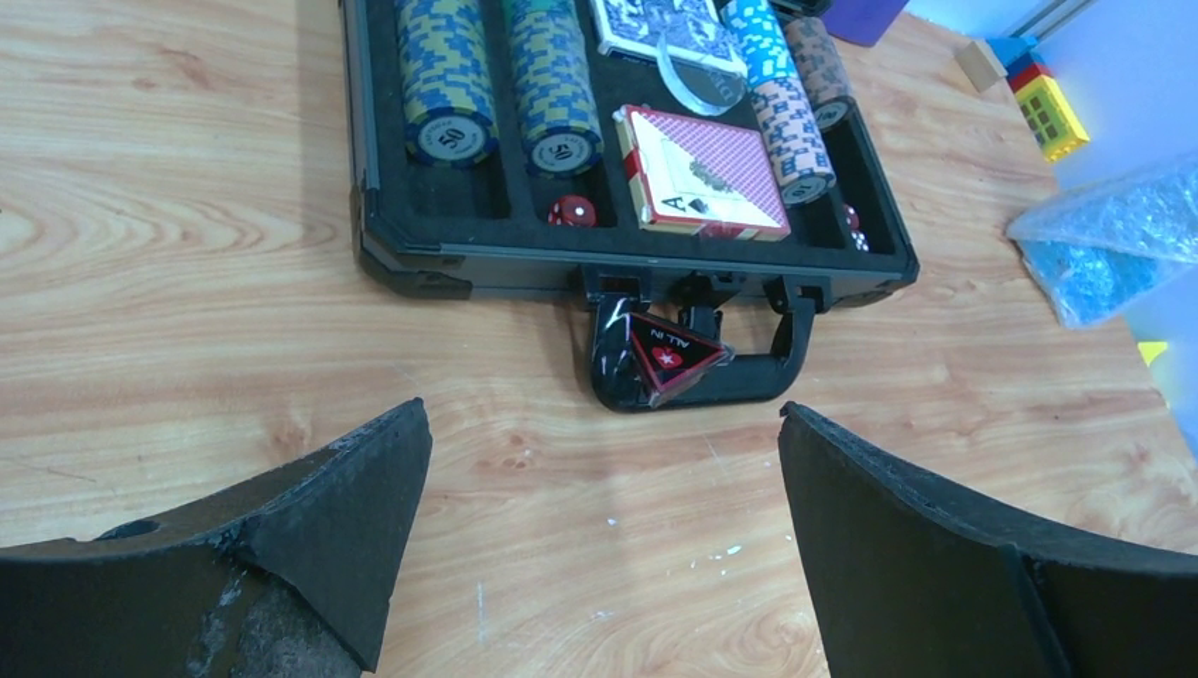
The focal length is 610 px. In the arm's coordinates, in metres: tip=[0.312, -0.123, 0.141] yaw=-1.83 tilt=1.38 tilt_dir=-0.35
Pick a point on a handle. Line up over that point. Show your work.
Handle: at (755, 377)
Going straight down, the gripper lands at: (468, 513)
Offset right in the picture ≈ 0.140 m
Offset up in the picture ≈ 0.080 m
Picture right, in the arm's axes = (cos(yaw), sin(yaw)) = (cos(-1.83), sin(-1.83)) = (-0.256, -0.967)
Picture up, in the arm's axes = (-sin(yaw), cos(yaw)) = (0.967, -0.256)
Move = offset right * picture right + offset up * picture up = 0.140 * (-0.256, -0.967) + 0.080 * (0.967, -0.256) = (0.042, -0.156) m
Goal = tip + move = (0.312, -0.123) + (0.042, -0.156) = (0.354, -0.279) m
Length of the move = sqrt(0.042^2 + (-0.156)^2) = 0.162 m
Lined up already (within 0.02 m)? 0.162 >= 0.02, so no
